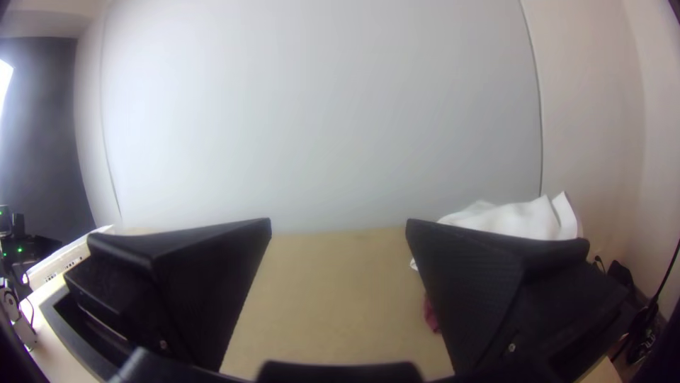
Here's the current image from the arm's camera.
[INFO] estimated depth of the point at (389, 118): 62 centimeters.
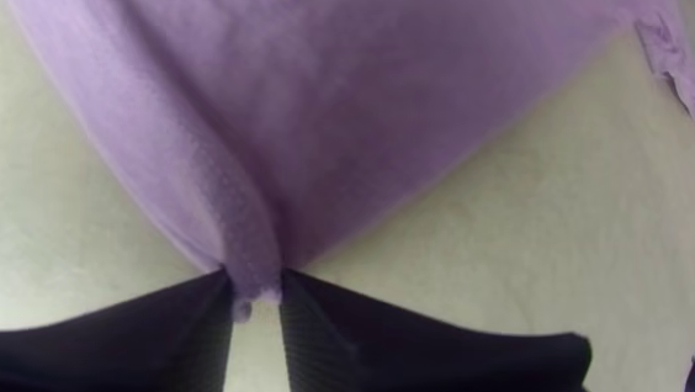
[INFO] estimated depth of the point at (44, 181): 10 centimeters.
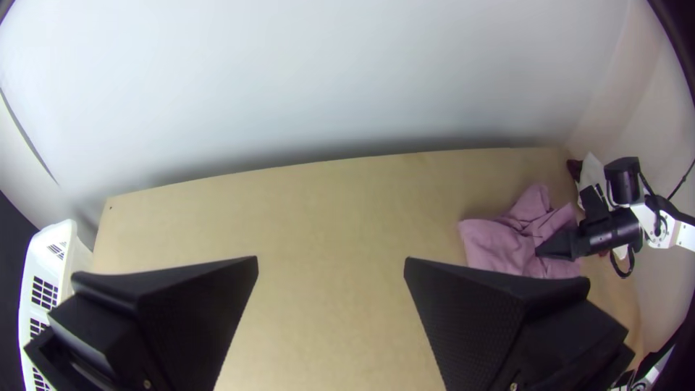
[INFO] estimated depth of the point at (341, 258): 31 centimeters.
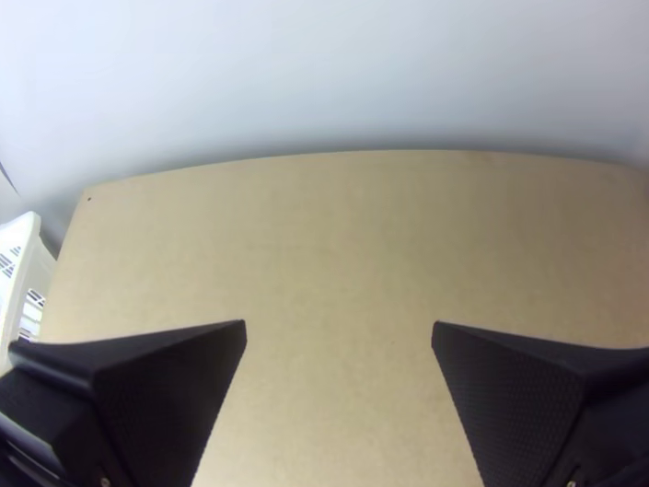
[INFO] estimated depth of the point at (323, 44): 37 centimeters.
